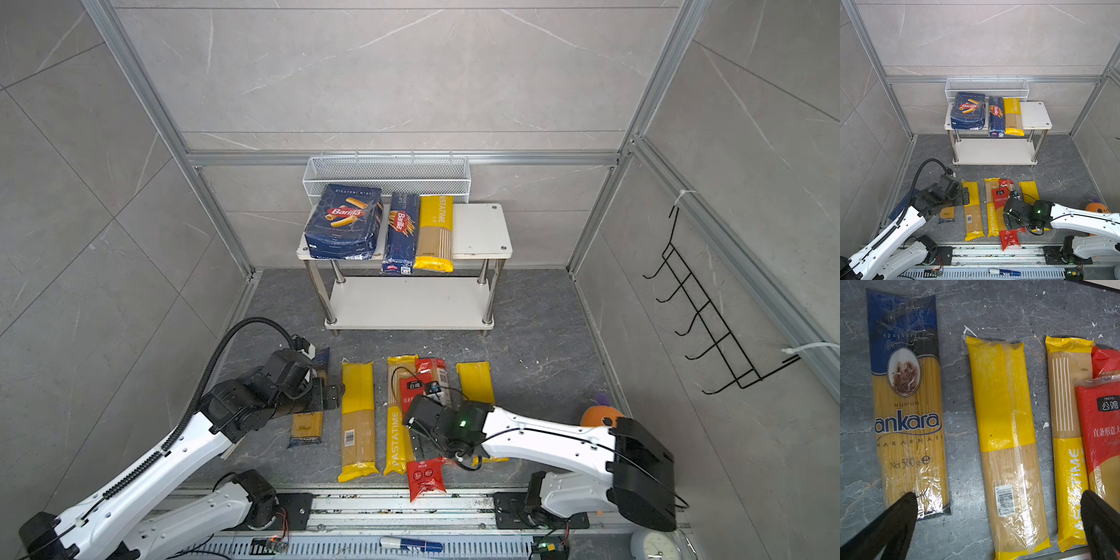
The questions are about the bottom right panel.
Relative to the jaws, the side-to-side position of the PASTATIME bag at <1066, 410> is 108 mm right.
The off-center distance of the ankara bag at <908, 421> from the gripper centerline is 107 mm left.
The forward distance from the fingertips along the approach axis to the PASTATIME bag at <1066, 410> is 169 mm.
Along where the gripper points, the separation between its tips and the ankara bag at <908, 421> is 112 mm.
